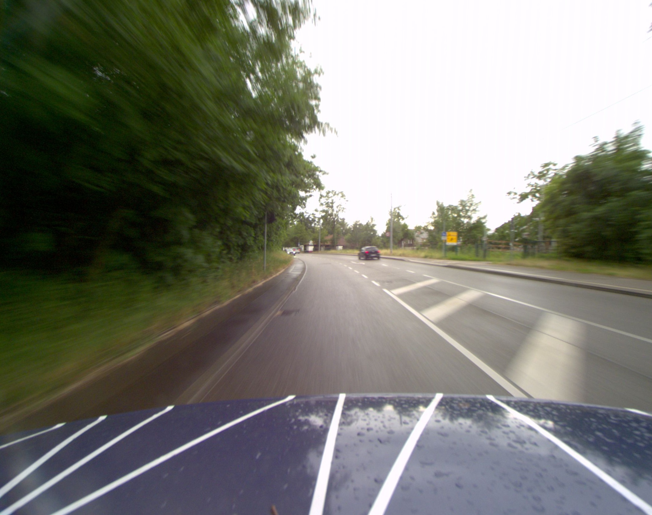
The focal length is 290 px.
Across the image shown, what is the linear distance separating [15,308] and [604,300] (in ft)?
41.5

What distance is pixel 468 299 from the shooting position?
26.6 feet

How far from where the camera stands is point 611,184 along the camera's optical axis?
12.2m

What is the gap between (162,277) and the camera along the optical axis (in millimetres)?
7885

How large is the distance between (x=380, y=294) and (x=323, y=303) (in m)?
2.18

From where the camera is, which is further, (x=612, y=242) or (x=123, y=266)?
(x=612, y=242)

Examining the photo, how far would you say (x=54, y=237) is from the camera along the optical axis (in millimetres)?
7156

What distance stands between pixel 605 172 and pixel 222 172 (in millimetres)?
16952

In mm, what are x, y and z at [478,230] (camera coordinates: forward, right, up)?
(30851, 17051, 2989)

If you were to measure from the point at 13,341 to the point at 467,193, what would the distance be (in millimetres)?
34809

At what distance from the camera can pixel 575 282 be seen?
9.68 meters

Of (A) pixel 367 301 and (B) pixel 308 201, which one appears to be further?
(B) pixel 308 201

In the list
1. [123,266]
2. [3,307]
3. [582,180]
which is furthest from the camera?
[582,180]

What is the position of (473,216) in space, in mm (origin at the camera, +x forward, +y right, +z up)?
(30223, 16109, 4433)

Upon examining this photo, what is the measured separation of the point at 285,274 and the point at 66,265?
10.4 meters

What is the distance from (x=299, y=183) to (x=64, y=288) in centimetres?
789

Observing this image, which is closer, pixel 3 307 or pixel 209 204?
pixel 3 307

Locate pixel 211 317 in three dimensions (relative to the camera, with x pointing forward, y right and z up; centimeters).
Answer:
(665, -255, -134)

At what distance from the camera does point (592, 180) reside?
1312 centimetres

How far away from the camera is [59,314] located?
17.2 ft

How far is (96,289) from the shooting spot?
219 inches

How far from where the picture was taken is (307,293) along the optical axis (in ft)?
35.5

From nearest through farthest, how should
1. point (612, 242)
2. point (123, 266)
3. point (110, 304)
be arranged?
point (110, 304)
point (123, 266)
point (612, 242)
